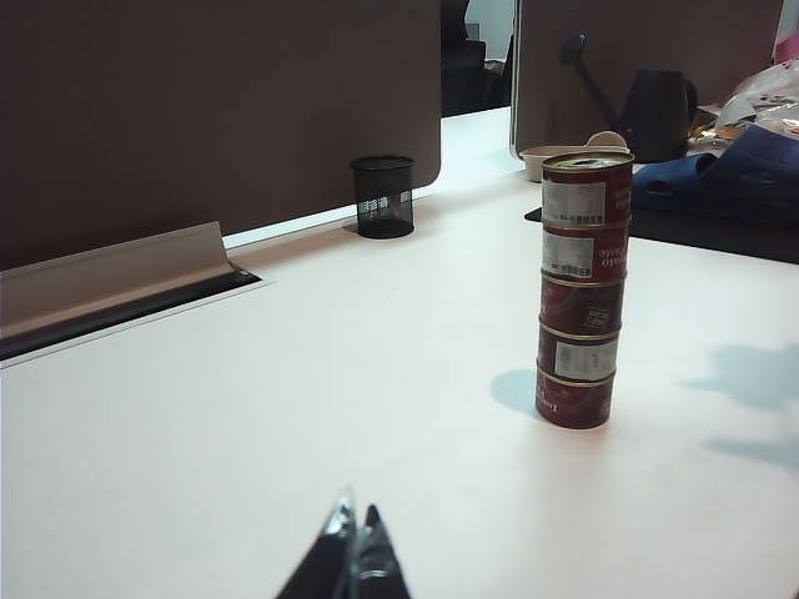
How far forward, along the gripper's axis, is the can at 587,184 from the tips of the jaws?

0.252 m.

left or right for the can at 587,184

Right.

